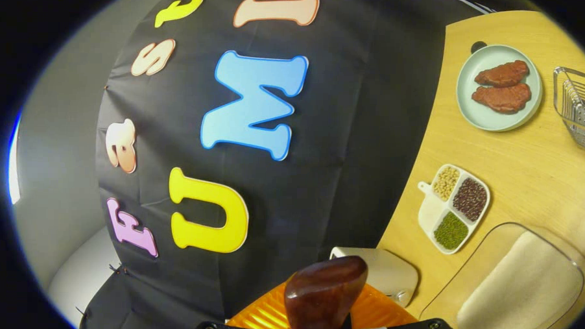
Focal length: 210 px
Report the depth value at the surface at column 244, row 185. roughly 25.3 inches
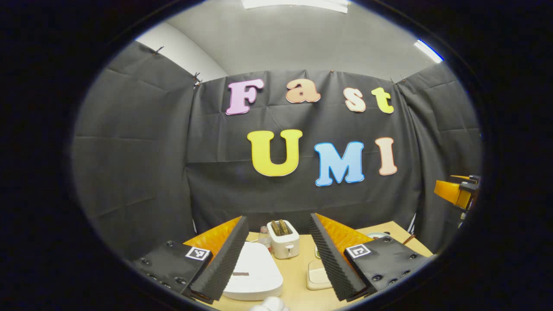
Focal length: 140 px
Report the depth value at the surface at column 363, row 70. roughly 79.8 inches
